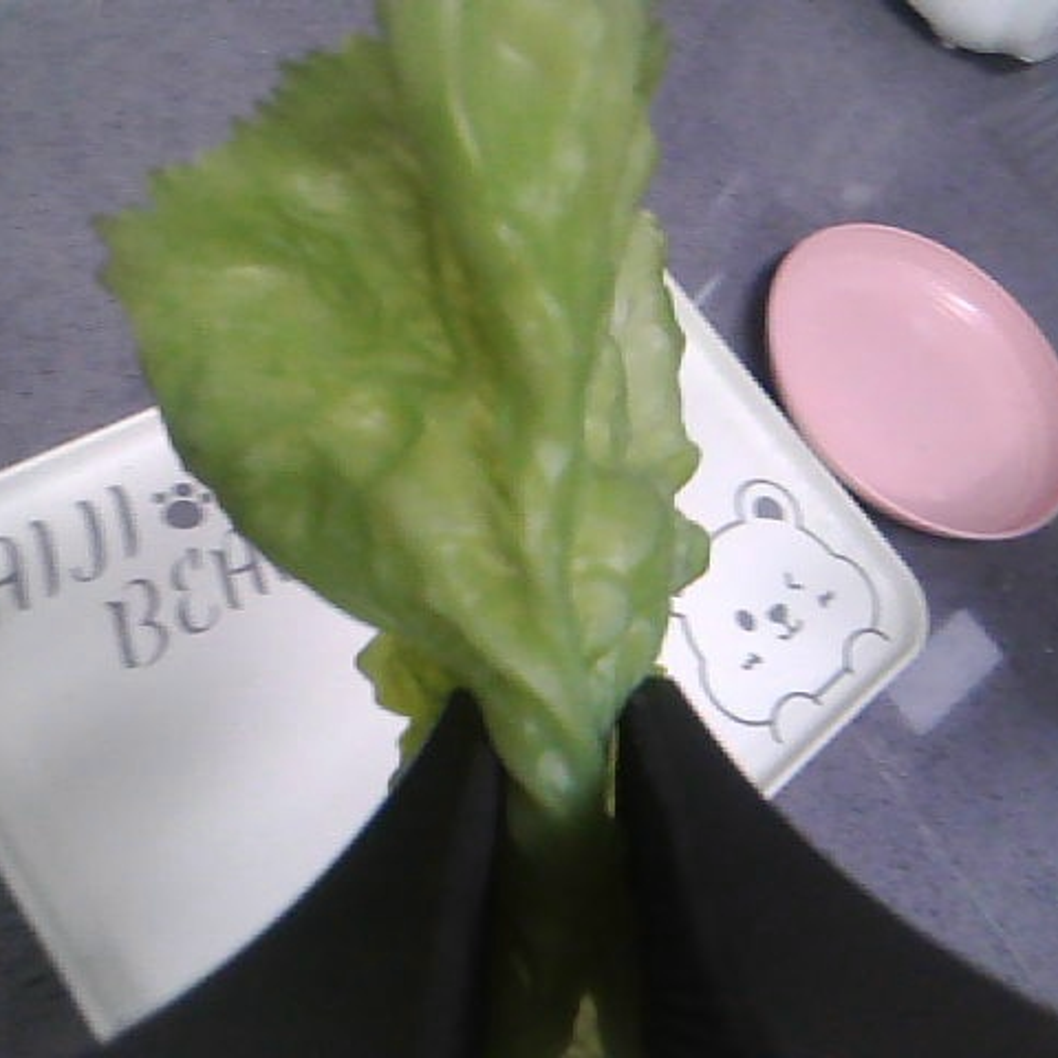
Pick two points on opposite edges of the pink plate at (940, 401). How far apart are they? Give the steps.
Physical span ≈ 19.4 cm
Endpoints: (791, 252), (1053, 514)
Apparent span = √((1053 - 791)² + (514 - 252)²) = 371 px
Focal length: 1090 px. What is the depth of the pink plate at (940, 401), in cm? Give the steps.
Depth = focal length × physical span / apparent span = 1090 × 19.4 / 371 = 57.0 cm
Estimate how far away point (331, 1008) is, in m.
0.06
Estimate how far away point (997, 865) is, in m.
0.49
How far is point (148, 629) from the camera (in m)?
0.39
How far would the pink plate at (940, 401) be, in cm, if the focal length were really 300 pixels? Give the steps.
Depth = focal length × physical span / apparent span = 300 × 19.4 / 371 = 15.7 cm
